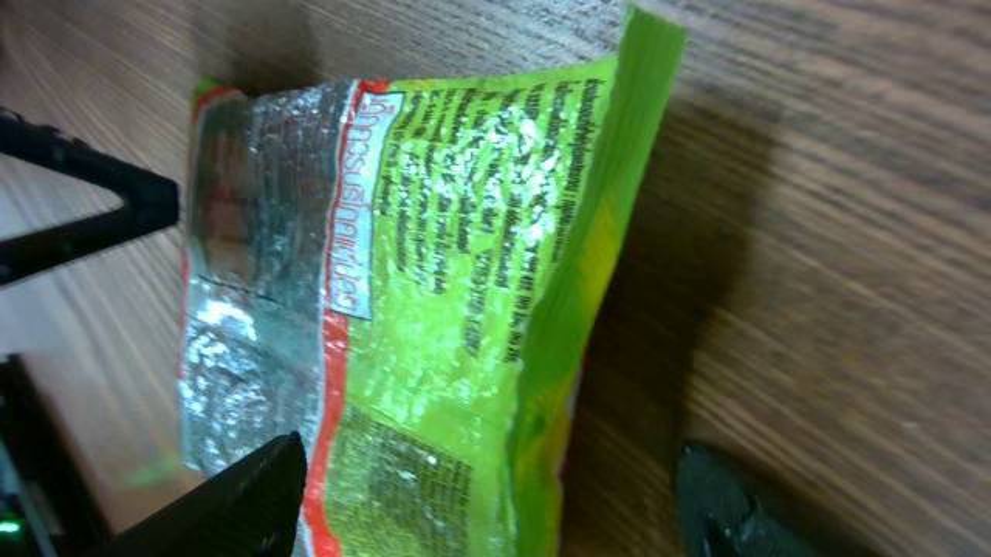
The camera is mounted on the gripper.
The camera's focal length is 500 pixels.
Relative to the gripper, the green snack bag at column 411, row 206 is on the left.
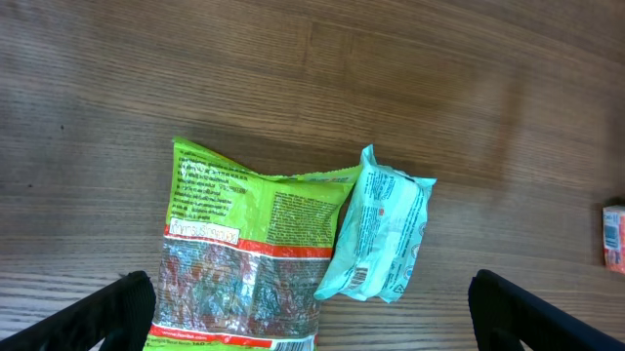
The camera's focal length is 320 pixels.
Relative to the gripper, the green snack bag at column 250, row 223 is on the left.
